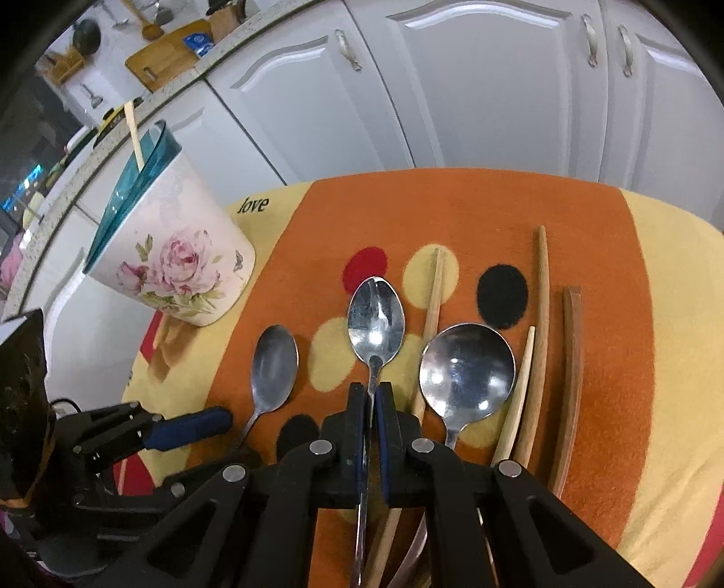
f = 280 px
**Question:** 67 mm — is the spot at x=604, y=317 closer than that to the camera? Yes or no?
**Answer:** No.

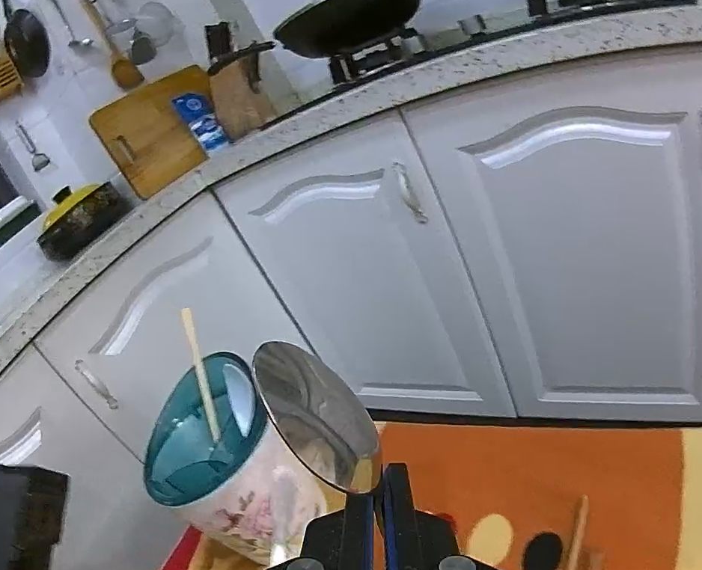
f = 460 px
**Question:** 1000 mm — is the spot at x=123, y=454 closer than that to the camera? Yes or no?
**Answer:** Yes.

